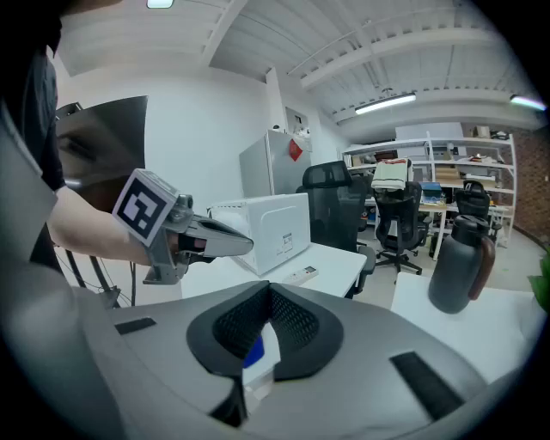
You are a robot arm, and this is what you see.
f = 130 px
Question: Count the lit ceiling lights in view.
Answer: There are three lit ceiling lights in view.

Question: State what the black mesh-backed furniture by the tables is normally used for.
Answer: Sitting at a desk

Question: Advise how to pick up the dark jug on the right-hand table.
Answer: Grip its brown handle and keep it upright

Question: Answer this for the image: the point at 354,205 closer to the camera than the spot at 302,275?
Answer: No.

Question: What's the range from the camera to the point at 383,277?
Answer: 1.09 m.

